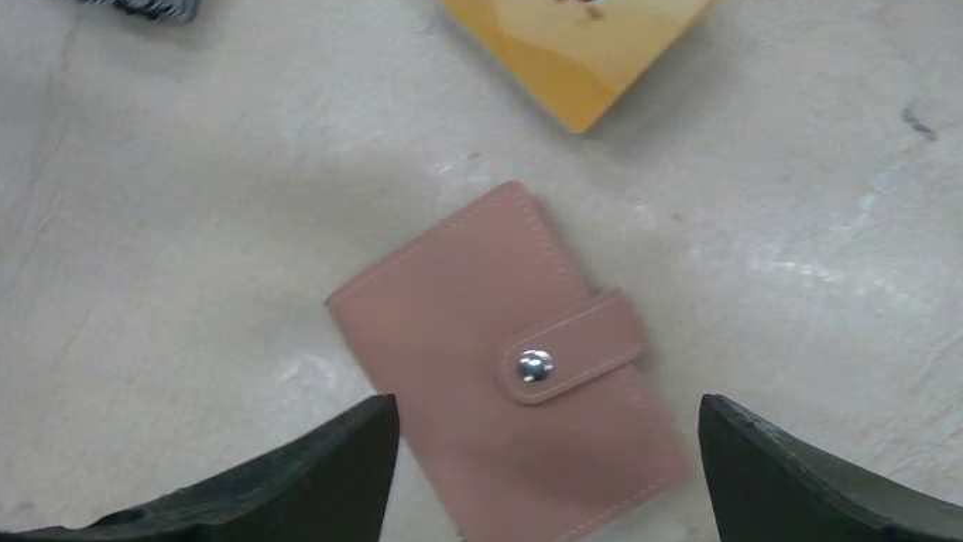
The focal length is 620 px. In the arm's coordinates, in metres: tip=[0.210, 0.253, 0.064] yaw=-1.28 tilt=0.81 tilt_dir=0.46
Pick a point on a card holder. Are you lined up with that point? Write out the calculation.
Card holder: pixel (482, 332)
Where the gripper would land if lowered vertically: (571, 391)
Gap right in the picture ≈ -0.028 m
Gap up in the picture ≈ 0.018 m
Picture right, in the arm's axes = (cos(yaw), sin(yaw)) = (cos(-1.28), sin(-1.28)) = (0.287, -0.958)
Picture up, in the arm's axes = (-sin(yaw), cos(yaw)) = (0.958, 0.287)
Move = gap right × picture right + gap up × picture up = -0.028 × (0.287, -0.958) + 0.018 × (0.958, 0.287) = (0.009, 0.032) m
Goal = tip + move = (0.210, 0.253) + (0.009, 0.032) = (0.219, 0.285) m
Length of the move = √(0.009² + 0.032²) = 0.033 m
Lined up (within 0.02 m)? 0.033 ≥ 0.02, so no
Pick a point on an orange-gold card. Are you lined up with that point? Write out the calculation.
Orange-gold card: pixel (578, 40)
Where the gripper would land if lowered vertically: (571, 391)
Gap right in the picture ≈ 0.004 m
Gap up in the picture ≈ 0.098 m
Picture right, in the arm's axes = (cos(yaw), sin(yaw)) = (cos(-1.28), sin(-1.28)) = (0.287, -0.958)
Picture up, in the arm's axes = (-sin(yaw), cos(yaw)) = (0.958, 0.287)
Move = gap right × picture right + gap up × picture up = 0.004 × (0.287, -0.958) + 0.098 × (0.958, 0.287) = (0.095, 0.024) m
Goal = tip + move = (0.210, 0.253) + (0.095, 0.024) = (0.305, 0.277) m
Length of the move = √(0.095² + 0.024²) = 0.098 m
Lined up (within 0.02 m)? 0.098 ≥ 0.02, so no
